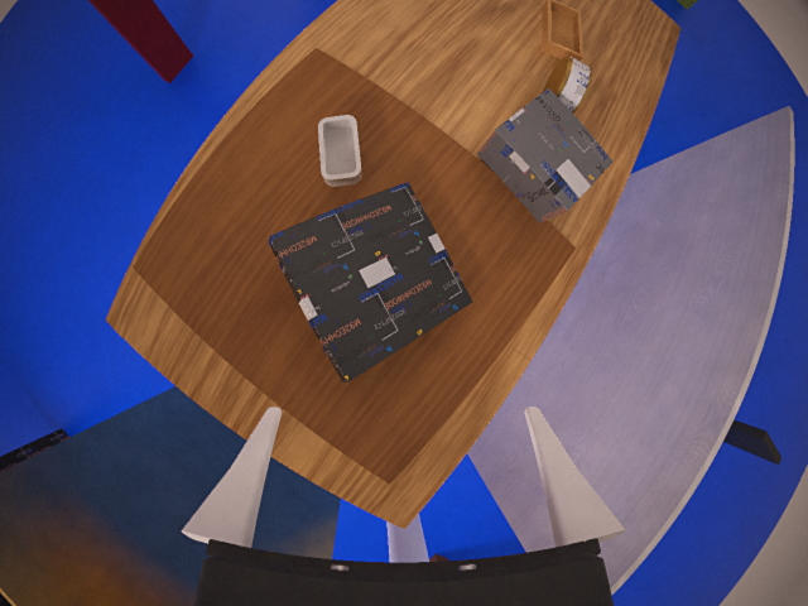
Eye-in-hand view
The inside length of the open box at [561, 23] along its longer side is 10.4 cm.
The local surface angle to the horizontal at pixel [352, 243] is 23°.
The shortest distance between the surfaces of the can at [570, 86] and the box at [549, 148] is 0.6 cm.
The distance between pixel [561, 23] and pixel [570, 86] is 21.3 cm.
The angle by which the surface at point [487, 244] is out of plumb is 90°.
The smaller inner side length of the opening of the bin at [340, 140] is 3.3 cm.
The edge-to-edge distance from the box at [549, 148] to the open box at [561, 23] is 13.0 cm.
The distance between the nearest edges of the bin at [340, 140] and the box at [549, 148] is 14.0 cm.
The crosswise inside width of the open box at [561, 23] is 4.8 cm.
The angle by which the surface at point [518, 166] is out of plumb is 1°.
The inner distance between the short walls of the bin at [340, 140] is 6.8 cm.
